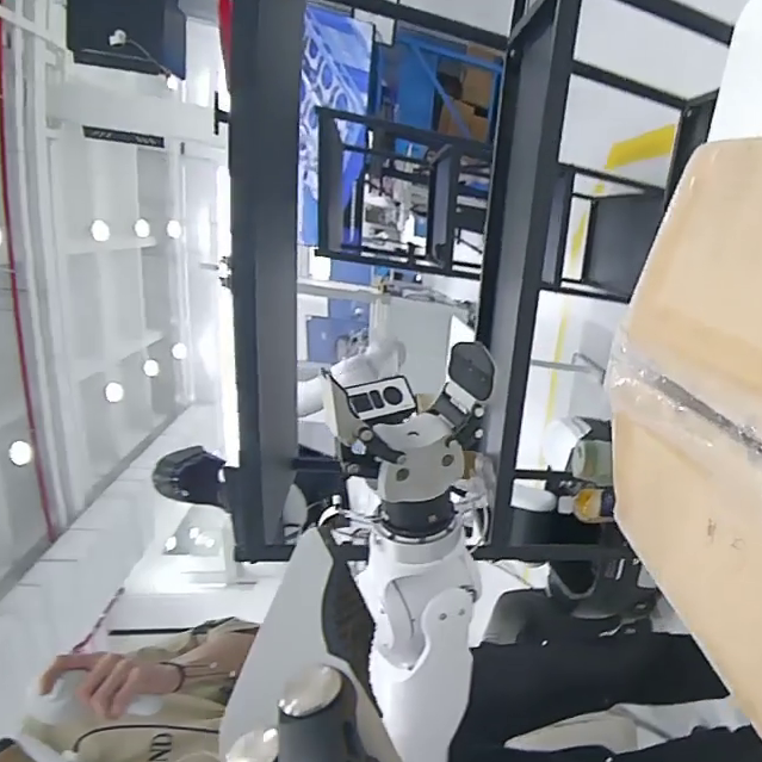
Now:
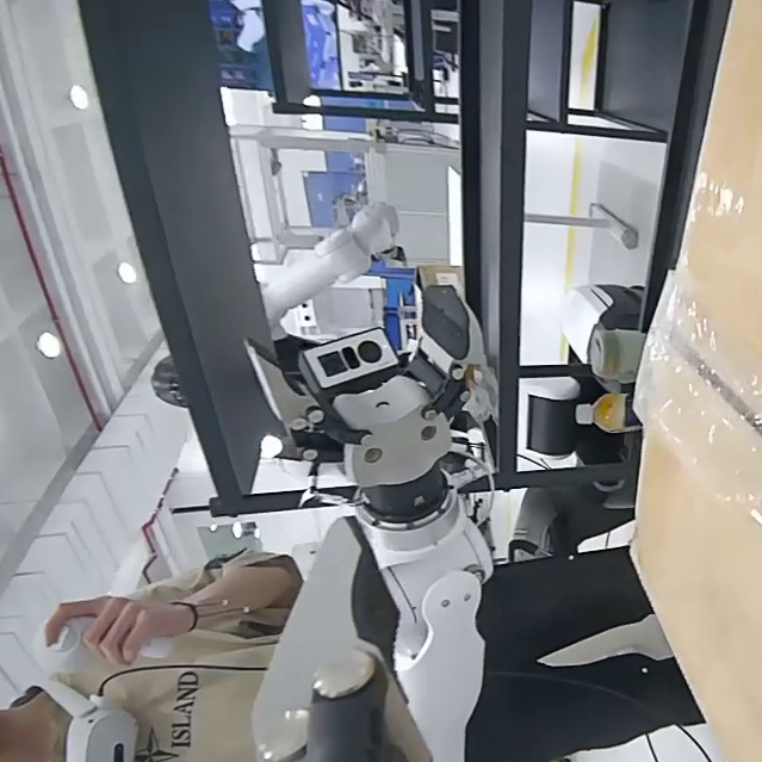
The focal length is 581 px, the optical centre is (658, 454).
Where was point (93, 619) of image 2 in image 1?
[87, 673]
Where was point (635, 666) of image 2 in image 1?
[598, 755]
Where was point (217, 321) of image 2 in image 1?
[272, 399]
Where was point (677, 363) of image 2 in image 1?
[654, 369]
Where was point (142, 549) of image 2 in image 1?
hidden
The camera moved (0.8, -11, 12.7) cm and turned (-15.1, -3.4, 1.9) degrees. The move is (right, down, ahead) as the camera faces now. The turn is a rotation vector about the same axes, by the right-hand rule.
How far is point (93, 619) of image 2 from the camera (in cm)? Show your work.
Match in image 1: (87, 673)
Lens distortion: too large to triangulate
Depth ≈ 75.5 cm
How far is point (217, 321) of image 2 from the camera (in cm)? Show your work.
Match in image 1: (272, 399)
Lens distortion: too large to triangulate
Depth ≈ 61.8 cm
